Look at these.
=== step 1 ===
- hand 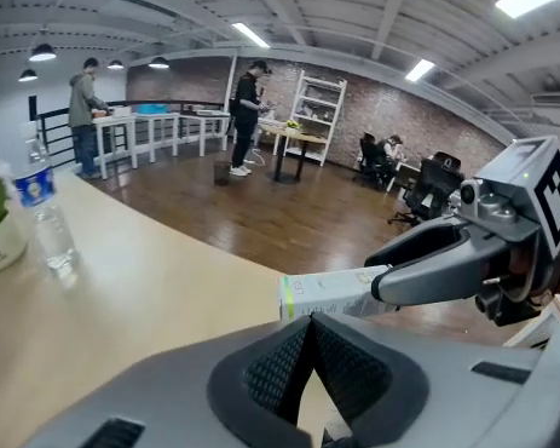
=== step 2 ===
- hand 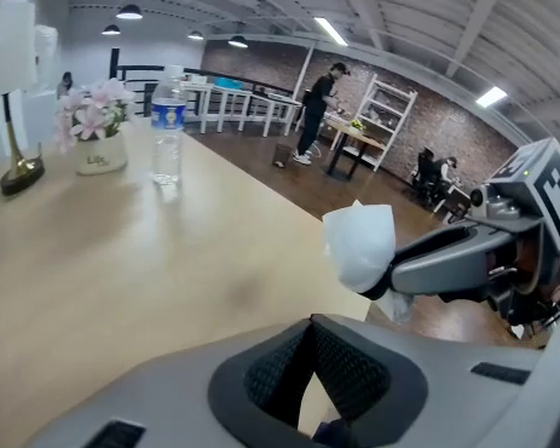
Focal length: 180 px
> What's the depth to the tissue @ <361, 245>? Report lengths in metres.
0.12 metres
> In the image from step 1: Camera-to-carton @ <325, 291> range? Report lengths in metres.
0.12 metres
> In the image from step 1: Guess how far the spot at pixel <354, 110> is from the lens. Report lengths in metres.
3.72 metres
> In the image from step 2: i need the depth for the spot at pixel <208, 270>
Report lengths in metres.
0.24 metres
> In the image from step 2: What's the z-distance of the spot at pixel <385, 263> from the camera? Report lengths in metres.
0.12 metres
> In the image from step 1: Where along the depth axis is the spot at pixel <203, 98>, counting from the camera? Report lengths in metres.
4.43 metres
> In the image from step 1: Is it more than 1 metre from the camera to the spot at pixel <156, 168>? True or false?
true
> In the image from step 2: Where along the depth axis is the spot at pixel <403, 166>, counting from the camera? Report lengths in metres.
3.74 metres
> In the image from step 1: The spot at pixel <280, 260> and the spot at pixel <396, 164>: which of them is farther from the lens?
the spot at pixel <396, 164>
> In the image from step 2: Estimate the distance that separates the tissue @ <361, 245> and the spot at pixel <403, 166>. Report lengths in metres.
4.87 metres
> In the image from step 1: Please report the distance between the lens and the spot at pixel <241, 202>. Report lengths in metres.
2.02 metres
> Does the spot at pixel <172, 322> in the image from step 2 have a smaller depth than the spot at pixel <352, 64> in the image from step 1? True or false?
true
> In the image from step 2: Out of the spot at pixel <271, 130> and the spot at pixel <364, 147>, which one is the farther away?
the spot at pixel <271, 130>
